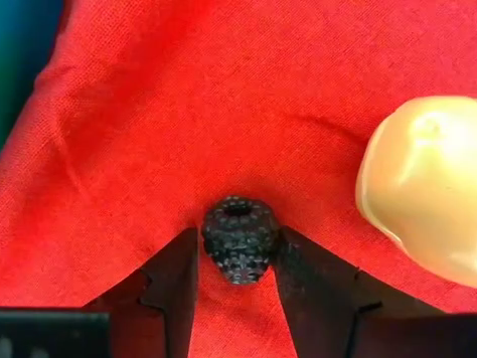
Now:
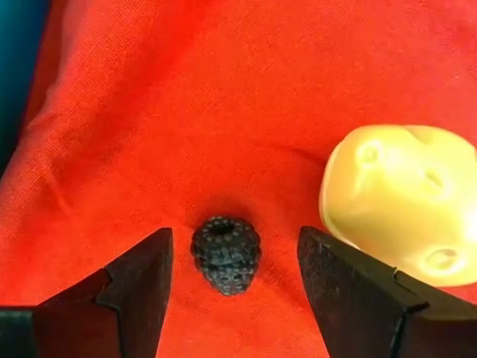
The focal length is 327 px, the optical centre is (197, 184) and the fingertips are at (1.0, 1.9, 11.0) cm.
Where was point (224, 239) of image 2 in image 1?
[240, 222]
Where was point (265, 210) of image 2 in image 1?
[291, 191]
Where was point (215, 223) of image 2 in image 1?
[231, 204]
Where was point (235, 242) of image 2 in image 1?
[252, 226]
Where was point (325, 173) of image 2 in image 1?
[366, 152]
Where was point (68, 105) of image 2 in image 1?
[83, 56]
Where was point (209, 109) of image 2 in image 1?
[237, 72]
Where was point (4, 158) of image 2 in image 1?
[14, 117]
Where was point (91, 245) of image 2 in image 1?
[99, 223]
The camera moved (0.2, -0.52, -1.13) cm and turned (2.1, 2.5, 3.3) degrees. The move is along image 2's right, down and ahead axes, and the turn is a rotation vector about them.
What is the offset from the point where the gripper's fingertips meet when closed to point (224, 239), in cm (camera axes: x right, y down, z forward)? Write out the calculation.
Same point in image 1: (240, 222)
Lens distortion: small
Corrected for the turn = (240, 222) rotated by (-2.1, -2.5, -3.3) degrees = (228, 232)
Disparity in y = 232 - 239 = -7 px, too small to triangulate
Depth by eye ≈ 11.3 cm
Right of the camera = (x - centre x) × depth / focal length = (224 - 197) × 11.3 / 327 = 0.9 cm
Down from the camera = (y - centre y) × depth / focal length = (239 - 184) × 11.3 / 327 = 1.9 cm
Offset = (right, down, depth) - fingertips = (0.9, 1.9, 11.3) - (1.0, 1.9, 11.0) = (-0.1, 0.0, 0.3) cm
Is that point where the fingertips would close? yes
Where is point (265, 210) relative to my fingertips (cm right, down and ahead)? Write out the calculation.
Same point in image 1: (291, 191)
Lens distortion: small
Corrected for the turn = (291, 191) rotated by (-2.1, -2.5, -3.3) degrees = (276, 198)
Disparity in y = 198 - 210 = -12 px
Pixels from centre = 198 - 184 = 14 px
Depth = (focal length × move down - pixels from centre × move ahead) / disparity = (327 × (-0.52) - 14 × (-1.13)) / (-12) = (-170.04 - (-15.82)) / (-12) = -154.22 / (-12) = 12.9 cm
Right of the camera = (x - centre x) × depth / focal length = (265 - 197) × 12.9 / 327 = 2.7 cm
Down from the camera = (y - centre y) × depth / focal length = (210 - 184) × 12.9 / 327 = 1.0 cm
Offset = (right, down, depth) - fingertips = (2.7, 1.0, 12.9) - (1.0, 1.9, 11.0) = (1.7, -0.9, 1.9) cm
Is that point where the fingertips would close? no
